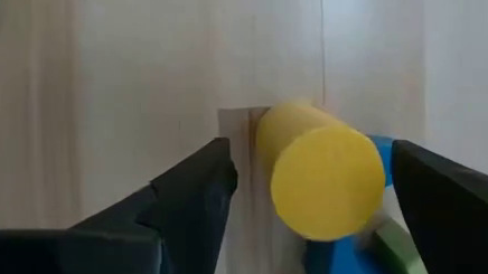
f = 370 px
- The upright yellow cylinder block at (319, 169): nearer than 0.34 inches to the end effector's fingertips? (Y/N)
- N.
